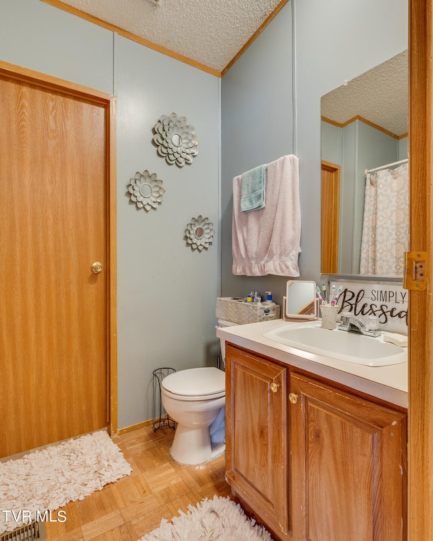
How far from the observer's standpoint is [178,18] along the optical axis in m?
1.69

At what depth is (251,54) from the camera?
186 cm

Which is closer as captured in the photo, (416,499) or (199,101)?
(416,499)

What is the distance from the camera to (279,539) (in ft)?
3.63

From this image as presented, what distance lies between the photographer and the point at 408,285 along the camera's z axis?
487 mm

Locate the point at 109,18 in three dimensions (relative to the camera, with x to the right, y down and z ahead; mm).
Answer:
(-631, -1493, 1674)

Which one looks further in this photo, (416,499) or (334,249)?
(334,249)

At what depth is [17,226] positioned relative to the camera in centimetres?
153

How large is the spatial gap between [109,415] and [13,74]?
6.56 ft

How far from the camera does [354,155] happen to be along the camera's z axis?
4.22 feet

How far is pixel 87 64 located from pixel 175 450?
2.28 metres

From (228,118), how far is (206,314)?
4.80 feet

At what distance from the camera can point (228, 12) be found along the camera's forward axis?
167 cm

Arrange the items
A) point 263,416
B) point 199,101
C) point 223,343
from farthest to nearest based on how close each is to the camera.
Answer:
point 199,101 → point 223,343 → point 263,416

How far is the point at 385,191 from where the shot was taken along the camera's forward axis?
117cm

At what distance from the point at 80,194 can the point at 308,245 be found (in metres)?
1.36

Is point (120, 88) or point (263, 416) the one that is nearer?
point (263, 416)

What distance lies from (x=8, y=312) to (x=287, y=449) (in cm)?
152

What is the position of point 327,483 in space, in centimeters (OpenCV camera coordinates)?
(32, 61, 81)

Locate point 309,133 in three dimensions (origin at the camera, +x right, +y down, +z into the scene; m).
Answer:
(0.48, -0.71, 1.47)

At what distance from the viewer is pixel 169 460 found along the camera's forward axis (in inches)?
61.2

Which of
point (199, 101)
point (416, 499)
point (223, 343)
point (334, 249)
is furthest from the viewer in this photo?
point (199, 101)

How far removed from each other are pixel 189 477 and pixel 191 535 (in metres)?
0.35
